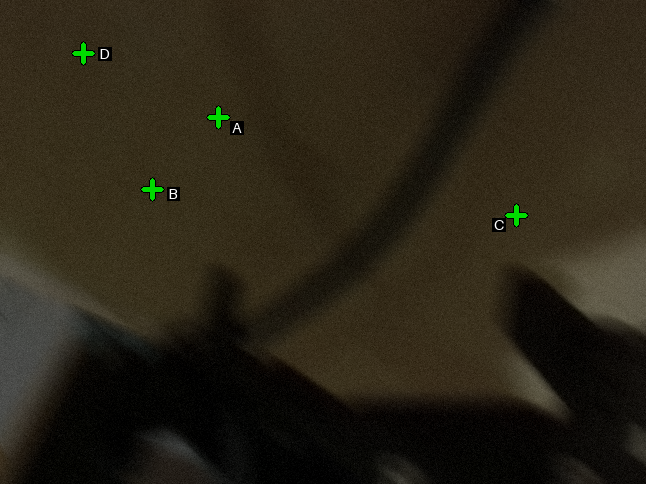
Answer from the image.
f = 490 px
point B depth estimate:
7.3 in
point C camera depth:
7.3 in
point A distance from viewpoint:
6.6 in
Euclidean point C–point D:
6.3 in
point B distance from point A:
1.6 in
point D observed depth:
6.3 in
